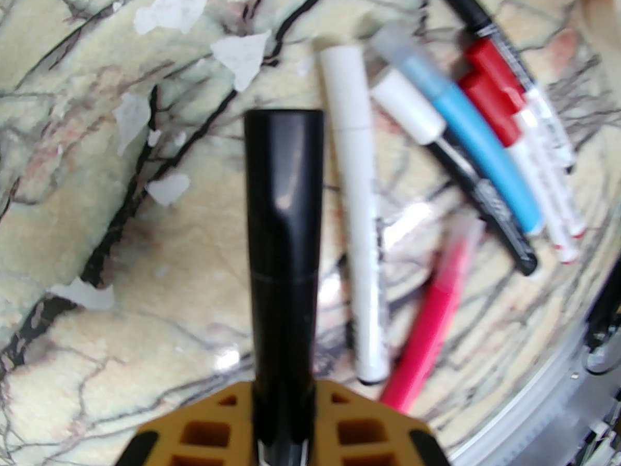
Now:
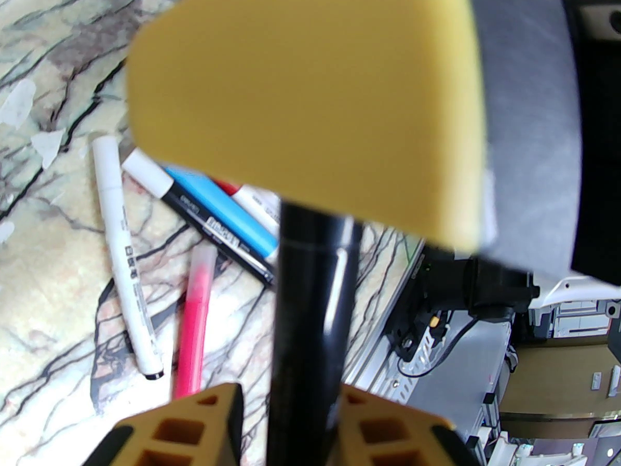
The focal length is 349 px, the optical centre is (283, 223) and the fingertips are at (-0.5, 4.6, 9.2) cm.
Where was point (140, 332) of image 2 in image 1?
[374, 333]
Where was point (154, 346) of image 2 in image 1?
[385, 348]
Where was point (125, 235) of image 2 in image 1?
[374, 201]
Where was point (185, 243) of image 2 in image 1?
[444, 207]
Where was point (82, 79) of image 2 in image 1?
out of view
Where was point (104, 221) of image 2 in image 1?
[342, 176]
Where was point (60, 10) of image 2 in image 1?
out of view
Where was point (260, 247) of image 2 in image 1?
[526, 219]
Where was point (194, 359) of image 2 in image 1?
[423, 361]
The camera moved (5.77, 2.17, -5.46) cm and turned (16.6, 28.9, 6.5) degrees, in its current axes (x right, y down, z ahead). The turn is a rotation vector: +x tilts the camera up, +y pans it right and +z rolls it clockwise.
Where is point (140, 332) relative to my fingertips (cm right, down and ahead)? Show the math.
In image 1: (374, 333)
Lens distortion: small
With the camera's turn undone = (374, 333) rotated by (-16.6, -28.9, -6.5) degrees = (214, 456)
Disparity in y = 456 - 332 = 124 px
Pixels from centre = 456 - 223 = 233 px
Depth = (focal length · move down - pixels from centre · move ahead) / disparity = (349 · 2.17 - 233 · (-5.46)) / 124 = (757.33 - (-1272.18)) / 124 = 2029.51 / 124 = 16.4 cm
Right of the camera ≈ -7.5 cm
Down from the camera ≈ 5.7 cm
Offset = (right, down, depth) - fingertips = (-7.5, 5.7, 16.4) - (-0.5, 4.6, 9.2) = (-7.0, 1.1, 7.2) cm
Would the fingertips close on that exact spot? no
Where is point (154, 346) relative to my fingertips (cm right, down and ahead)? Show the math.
In image 1: (385, 348)
Lens distortion: small
With the camera's turn undone = (385, 348) rotated by (-16.6, -28.9, -6.5) degrees = (228, 470)
Disparity in y = 470 - 346 = 124 px
Pixels from centre = 470 - 223 = 247 px
Depth = (focal length · move down - pixels from centre · move ahead) / disparity = (349 · 2.17 - 247 · (-5.46)) / 124 = (757.33 - (-1348.62)) / 124 = 2105.95 / 124 = 17.0 cm
Right of the camera ≈ -7.0 cm
Down from the camera ≈ 6.6 cm
Offset = (right, down, depth) - fingertips = (-7.0, 6.6, 17.0) - (-0.5, 4.6, 9.2) = (-6.5, 2.0, 7.8) cm
Would the fingertips close on that exact spot? no
